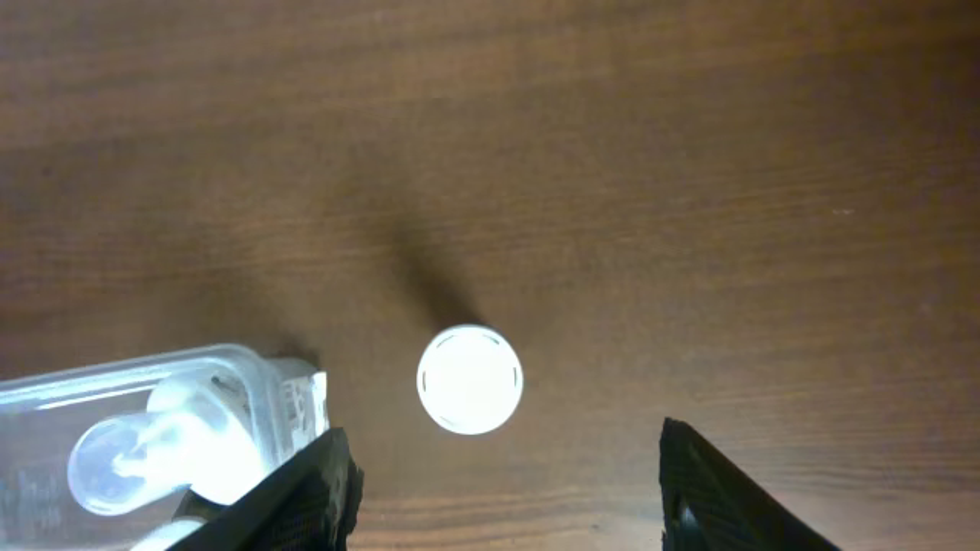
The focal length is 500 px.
gripper axis vs the white cap located at (x=470, y=375): inside 2 inches? (Y/N)
Answer:
Y.
What is the separation between the fingertips and the container located at (x=133, y=433), in inches? Leave out the unit.
Answer:
5.6
Teleop check — nudging the hand 1.4 inches forward, would it still be short of the white cap located at (x=470, y=375)? (Y/N)
Answer:
Y.
